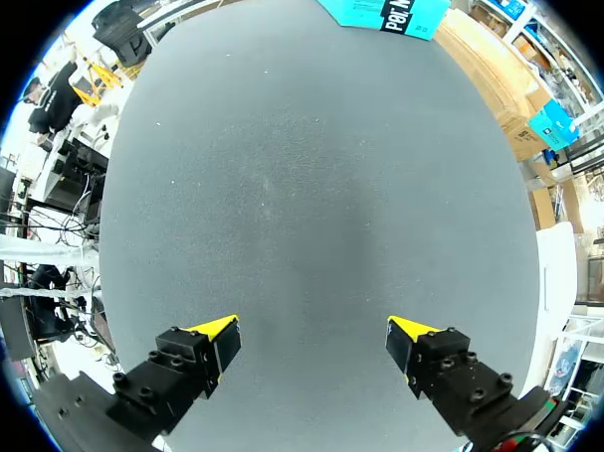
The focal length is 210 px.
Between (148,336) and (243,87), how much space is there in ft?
1.116

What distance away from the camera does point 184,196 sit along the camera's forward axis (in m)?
0.205

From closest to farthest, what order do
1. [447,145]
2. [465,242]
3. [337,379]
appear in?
[337,379]
[465,242]
[447,145]

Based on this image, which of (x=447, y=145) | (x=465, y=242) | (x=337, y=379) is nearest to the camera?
(x=337, y=379)

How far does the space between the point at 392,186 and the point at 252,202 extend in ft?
0.478

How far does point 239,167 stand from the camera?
209 mm

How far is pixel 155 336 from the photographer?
0.581 ft

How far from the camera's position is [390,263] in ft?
0.627

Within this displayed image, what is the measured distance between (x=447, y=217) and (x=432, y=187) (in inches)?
1.53

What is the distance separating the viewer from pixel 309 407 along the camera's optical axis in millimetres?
164

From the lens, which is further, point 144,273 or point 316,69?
point 316,69

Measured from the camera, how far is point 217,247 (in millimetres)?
195

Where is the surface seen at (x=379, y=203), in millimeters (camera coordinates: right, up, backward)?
(78, 24, -201)

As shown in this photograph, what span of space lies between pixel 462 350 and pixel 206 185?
0.810ft

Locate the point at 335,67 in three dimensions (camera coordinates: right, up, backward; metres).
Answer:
(0.046, 0.235, -0.239)

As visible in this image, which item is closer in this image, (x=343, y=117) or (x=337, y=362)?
(x=337, y=362)

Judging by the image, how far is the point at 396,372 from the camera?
0.557 feet

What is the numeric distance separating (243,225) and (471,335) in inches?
12.05

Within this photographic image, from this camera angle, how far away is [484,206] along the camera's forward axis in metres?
0.202

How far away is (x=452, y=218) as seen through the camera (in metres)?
0.199

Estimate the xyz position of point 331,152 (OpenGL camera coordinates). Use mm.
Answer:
(31, 78, -211)

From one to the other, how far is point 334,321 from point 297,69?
32.3 cm

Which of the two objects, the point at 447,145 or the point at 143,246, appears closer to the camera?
the point at 143,246
